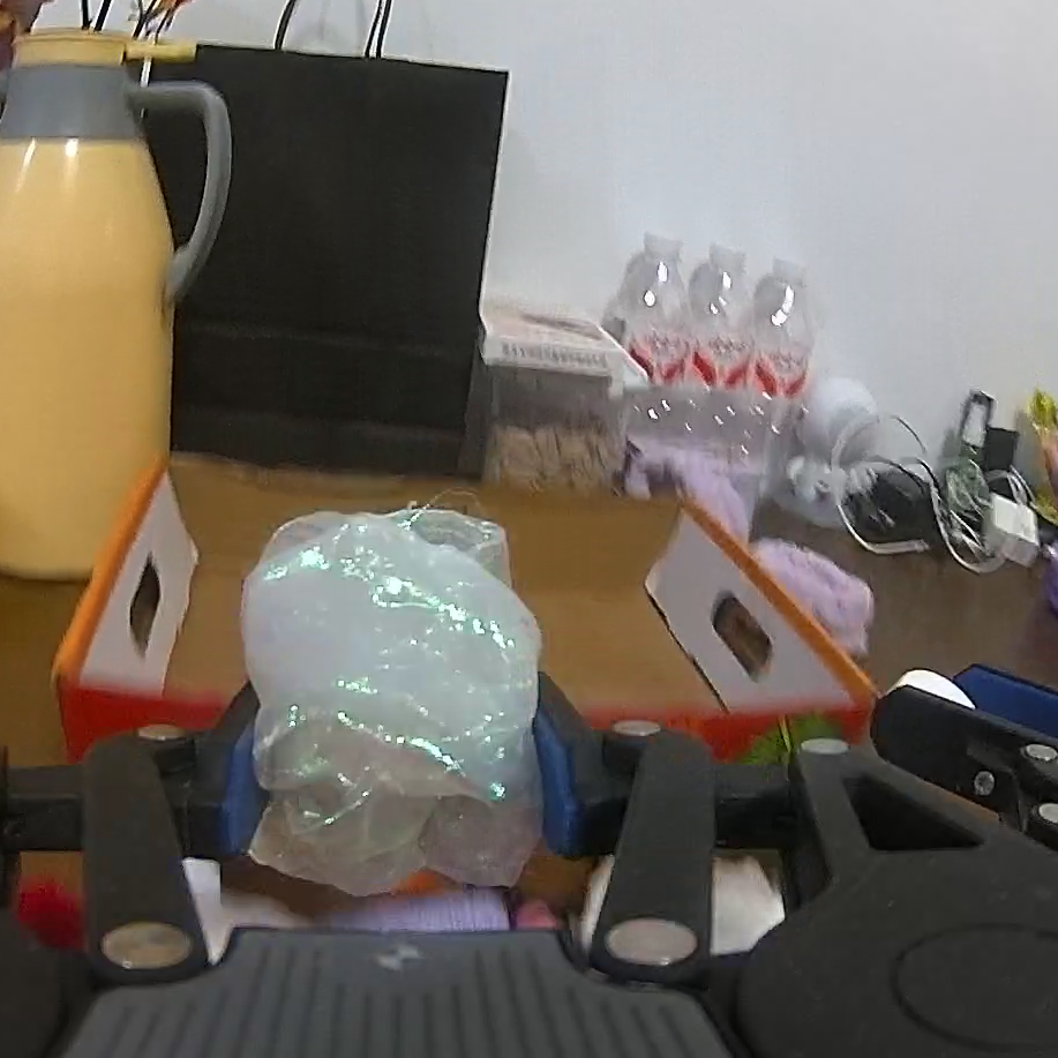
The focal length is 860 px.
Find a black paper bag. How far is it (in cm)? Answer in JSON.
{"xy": [338, 254], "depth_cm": 57.7}
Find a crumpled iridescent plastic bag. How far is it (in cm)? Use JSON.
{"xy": [396, 658], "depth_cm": 12.8}
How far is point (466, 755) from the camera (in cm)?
12.0
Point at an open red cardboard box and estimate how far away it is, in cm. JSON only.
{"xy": [130, 600], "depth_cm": 36.9}
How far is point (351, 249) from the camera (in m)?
0.576
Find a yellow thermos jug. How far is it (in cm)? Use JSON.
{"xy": [61, 358], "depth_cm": 43.5}
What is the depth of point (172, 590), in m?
0.438
